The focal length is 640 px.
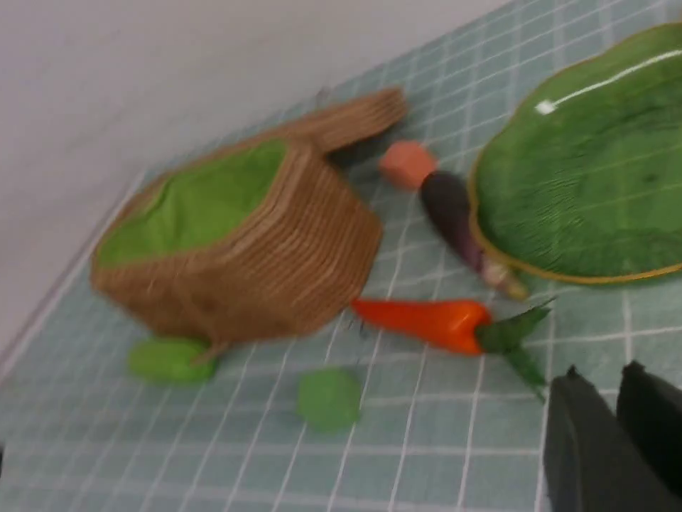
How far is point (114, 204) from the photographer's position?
1074 mm

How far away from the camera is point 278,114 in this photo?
39.99 inches

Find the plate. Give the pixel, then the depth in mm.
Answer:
(628, 163), 475 mm

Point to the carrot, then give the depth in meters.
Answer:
(430, 324), 0.447 meters

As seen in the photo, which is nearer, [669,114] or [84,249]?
[669,114]

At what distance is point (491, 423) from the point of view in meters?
0.403

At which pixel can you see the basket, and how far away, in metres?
(266, 262), 0.530 metres

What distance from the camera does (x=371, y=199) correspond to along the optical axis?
2.102ft

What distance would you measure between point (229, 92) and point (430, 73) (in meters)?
0.401

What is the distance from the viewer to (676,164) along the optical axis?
17.68 inches

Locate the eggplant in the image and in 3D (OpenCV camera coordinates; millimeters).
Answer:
(454, 217), at (90, -31, 508)

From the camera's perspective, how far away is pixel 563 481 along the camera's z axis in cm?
8.6

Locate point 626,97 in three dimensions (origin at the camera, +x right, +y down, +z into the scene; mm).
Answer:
(226, -125, 512)

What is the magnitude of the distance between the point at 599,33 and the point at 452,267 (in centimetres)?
27.7

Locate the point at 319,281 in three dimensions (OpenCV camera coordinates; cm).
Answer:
(-1.9, 2.2, 55.5)

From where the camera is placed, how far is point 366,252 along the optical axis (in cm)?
58.4

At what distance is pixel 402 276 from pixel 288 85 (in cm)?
54.4

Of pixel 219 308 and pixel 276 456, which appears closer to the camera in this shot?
pixel 276 456

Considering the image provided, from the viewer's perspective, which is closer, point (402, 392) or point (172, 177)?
point (402, 392)

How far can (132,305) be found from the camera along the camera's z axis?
0.632m

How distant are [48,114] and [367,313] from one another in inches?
34.21
